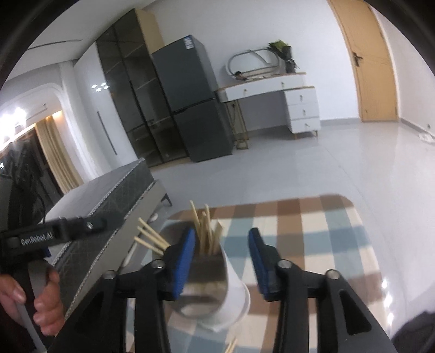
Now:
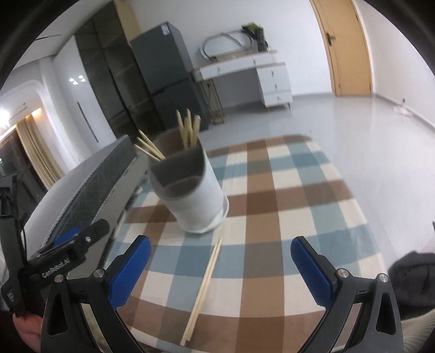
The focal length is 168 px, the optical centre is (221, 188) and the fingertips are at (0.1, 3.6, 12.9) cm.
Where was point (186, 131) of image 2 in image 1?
[203, 230]
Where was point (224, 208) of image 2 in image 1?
[245, 306]
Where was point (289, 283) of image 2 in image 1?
out of view
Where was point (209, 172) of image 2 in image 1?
[231, 277]
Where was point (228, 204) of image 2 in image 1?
[250, 299]
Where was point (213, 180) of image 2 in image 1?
[234, 284]
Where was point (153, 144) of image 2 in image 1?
[159, 235]
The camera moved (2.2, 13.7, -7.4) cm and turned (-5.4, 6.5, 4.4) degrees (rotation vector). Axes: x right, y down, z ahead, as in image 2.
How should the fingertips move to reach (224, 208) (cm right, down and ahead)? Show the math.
Same point in image 1: (245, 306)
Lens distortion: too large to triangulate
Depth by eye ≈ 33.2 cm
Right of the camera = (x - centre x) · depth / focal length = (224 - 221) · 33.2 / 168 = 0.6 cm
Down from the camera = (y - centre y) · depth / focal length = (208 - 188) · 33.2 / 168 = 4.0 cm
From the fingertips = (right, down, depth) - fingertips = (0.6, 4.0, 33.2) - (0.1, 3.6, 12.9) = (0.5, 0.4, 20.3) cm
Would closing now pinch that exact spot? no
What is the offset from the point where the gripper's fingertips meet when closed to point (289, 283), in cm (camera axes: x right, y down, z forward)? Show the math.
Same point in image 1: out of view, so can't triangulate
Depth by eye ≈ 20.2 cm
Right of the camera ≈ 9.9 cm
Down from the camera ≈ 13.9 cm
From the fingertips = (right, down, depth) - fingertips = (9.9, 13.9, 20.2) - (0.1, 3.6, 12.9) = (9.8, 10.3, 7.3) cm
Would closing now pinch that exact spot? no
